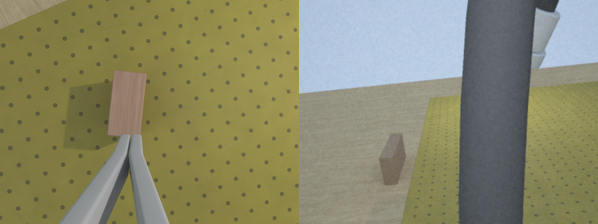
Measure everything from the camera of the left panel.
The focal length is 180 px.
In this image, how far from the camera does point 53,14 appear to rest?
0.28m

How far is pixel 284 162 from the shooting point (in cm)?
29.4

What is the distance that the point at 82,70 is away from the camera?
278mm

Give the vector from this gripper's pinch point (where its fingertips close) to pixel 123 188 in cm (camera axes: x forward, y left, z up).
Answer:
(16.0, 2.9, -9.5)

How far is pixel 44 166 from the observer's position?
27.2 cm

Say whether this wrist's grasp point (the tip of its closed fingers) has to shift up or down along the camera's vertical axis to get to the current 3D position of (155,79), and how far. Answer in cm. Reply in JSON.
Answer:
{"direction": "up", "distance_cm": 7.3}

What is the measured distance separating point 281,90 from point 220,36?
0.440 feet

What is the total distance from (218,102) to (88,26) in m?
0.24

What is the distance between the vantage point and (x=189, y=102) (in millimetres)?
287

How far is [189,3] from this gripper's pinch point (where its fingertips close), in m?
0.27

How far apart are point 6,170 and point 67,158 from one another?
89 millimetres

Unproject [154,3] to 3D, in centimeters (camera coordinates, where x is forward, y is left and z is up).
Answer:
(28.6, -0.8, 17.3)

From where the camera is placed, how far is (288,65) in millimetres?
298

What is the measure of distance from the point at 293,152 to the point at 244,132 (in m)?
0.09

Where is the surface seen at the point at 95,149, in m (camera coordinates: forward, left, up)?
(0.277, 0.083, -0.057)

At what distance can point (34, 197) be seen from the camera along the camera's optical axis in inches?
10.64

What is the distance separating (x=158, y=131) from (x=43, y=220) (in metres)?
0.22

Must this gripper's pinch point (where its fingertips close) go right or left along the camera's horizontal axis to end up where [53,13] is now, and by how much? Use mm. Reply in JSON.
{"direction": "left", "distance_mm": 136}

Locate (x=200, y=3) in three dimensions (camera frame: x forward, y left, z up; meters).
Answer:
(0.291, -0.082, 0.175)

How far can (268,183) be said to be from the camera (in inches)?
11.51

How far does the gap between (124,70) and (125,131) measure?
11.1 centimetres

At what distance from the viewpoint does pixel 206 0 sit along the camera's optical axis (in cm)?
29.2
